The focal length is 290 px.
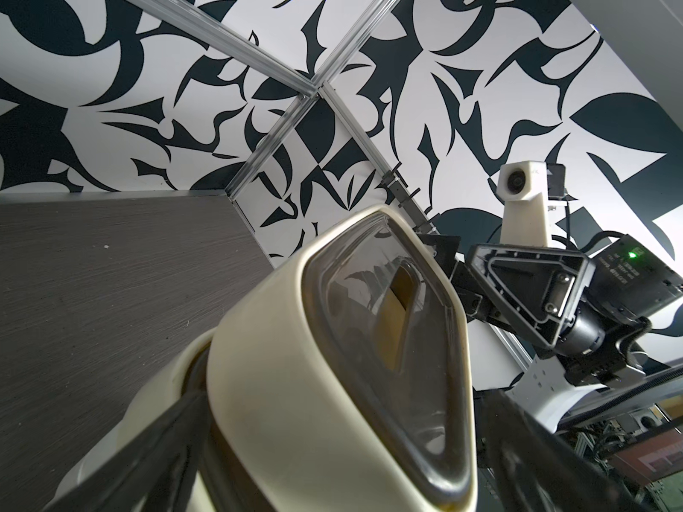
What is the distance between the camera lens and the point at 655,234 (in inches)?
23.44

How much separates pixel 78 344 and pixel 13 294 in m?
0.11

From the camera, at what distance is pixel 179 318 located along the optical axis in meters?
0.60

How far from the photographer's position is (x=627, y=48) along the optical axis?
0.55 m

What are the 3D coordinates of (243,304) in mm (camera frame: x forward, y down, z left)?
(114, 18, 39)

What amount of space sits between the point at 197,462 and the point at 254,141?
2.990ft

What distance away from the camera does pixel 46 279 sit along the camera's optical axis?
469 mm

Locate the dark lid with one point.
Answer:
(386, 354)

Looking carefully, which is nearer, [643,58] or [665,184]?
[643,58]

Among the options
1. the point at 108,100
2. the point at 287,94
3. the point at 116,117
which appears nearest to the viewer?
the point at 108,100

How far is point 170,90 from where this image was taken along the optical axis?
0.56 meters

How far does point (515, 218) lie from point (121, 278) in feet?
2.19

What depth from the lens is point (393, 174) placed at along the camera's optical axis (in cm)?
76.3

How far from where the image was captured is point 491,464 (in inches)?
3.64

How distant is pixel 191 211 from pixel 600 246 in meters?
0.85

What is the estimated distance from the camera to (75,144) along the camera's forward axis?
52.1cm

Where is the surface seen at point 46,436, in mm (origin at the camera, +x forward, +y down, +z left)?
(382, 222, 390)

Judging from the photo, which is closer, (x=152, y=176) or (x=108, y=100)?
(x=108, y=100)
